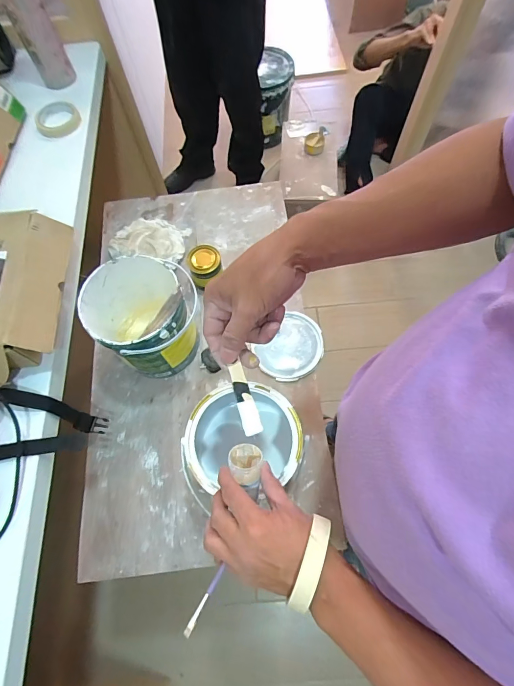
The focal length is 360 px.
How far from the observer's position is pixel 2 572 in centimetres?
50.2

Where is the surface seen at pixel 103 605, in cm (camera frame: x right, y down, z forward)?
(-49.9, 85.1, 116.0)

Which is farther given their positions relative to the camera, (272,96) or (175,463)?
(272,96)

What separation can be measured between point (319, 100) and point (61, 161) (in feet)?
5.609

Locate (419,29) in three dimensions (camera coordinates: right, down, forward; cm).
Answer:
(52.1, -100.4, 114.9)

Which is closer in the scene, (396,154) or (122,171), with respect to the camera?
(122,171)

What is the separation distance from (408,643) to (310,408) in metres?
0.458

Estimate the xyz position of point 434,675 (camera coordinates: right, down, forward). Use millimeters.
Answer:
(130, 243, 262)

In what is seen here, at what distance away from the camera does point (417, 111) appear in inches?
54.88

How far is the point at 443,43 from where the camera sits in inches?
44.32

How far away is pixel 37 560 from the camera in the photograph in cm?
53.1

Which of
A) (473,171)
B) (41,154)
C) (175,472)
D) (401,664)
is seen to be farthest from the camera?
(41,154)

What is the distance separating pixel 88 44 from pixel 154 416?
0.954 metres

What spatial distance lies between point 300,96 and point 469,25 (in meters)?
1.084

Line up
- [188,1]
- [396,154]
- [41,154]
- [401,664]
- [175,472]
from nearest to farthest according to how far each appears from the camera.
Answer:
[401,664] < [175,472] < [41,154] < [188,1] < [396,154]

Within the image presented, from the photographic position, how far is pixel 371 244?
354 mm

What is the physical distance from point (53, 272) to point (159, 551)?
0.519 m

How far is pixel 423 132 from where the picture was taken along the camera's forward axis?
1.494 metres

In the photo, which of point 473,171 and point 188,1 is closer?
point 473,171

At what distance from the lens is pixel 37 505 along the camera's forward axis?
0.548 m

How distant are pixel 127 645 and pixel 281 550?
1.145m

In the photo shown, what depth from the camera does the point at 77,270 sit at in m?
0.706

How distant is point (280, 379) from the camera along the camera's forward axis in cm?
74.0
